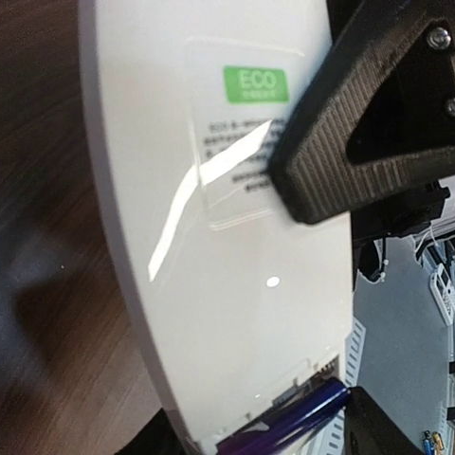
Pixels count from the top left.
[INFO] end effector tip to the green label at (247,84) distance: 90 mm
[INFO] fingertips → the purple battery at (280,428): 21 mm
